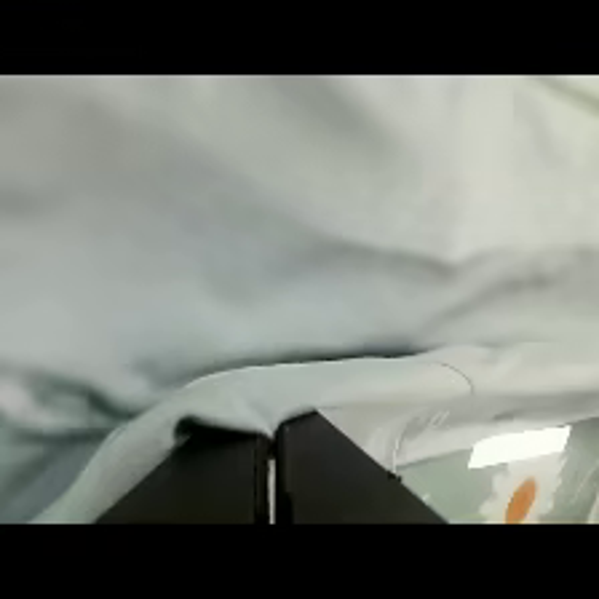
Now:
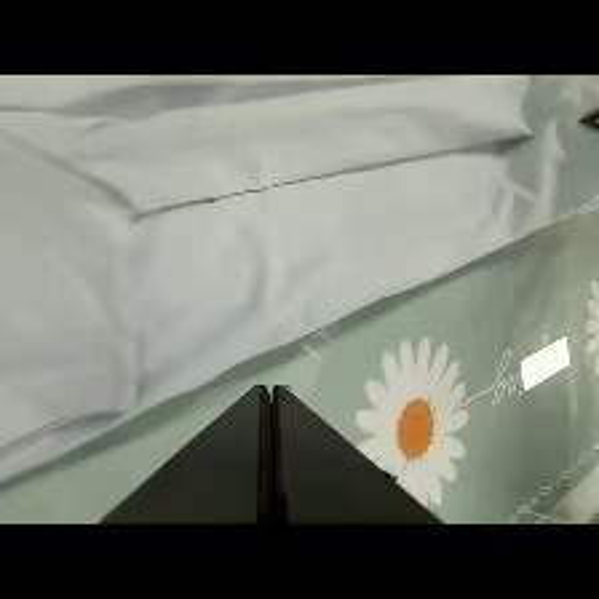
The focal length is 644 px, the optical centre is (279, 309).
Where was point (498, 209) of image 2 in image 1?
out of view
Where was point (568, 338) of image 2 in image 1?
out of view
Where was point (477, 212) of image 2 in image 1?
out of view
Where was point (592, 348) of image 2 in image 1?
out of view
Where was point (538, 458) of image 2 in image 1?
out of view
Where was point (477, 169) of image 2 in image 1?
out of view
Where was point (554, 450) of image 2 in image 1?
out of view
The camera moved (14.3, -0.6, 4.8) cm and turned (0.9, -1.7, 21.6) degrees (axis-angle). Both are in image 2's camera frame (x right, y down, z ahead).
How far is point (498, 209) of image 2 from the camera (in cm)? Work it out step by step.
Same point in image 1: out of view, so can't triangulate
Depth ≈ 47.2 cm
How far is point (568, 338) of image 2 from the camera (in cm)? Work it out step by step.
Same point in image 1: out of view, so can't triangulate
Depth ≈ 55.6 cm
